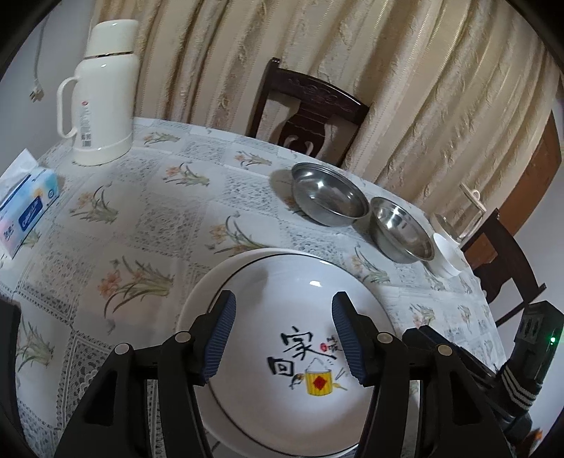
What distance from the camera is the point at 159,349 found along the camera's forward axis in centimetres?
6.9

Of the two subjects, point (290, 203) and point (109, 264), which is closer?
point (109, 264)

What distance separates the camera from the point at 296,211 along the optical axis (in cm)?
34.5

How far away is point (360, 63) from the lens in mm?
535

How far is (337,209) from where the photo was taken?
0.379m

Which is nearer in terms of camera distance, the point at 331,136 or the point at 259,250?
the point at 259,250

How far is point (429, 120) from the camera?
0.584m

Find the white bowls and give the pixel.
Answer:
(446, 253)

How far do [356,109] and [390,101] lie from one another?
5.14 inches

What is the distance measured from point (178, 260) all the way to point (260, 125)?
2.218 feet

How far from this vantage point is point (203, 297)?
6.13 inches

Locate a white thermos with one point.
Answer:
[102,96]

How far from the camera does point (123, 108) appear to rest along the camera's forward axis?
0.229 metres

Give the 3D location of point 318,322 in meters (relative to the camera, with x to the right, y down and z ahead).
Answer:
(0.034, 0.079, 0.195)

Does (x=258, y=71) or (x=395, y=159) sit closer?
(x=258, y=71)

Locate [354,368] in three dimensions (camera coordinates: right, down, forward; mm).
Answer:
(30, 53, 75)

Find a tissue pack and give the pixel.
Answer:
(26,207)

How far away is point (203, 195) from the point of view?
29.1cm

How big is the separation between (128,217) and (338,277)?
0.251m

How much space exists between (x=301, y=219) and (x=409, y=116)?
584mm
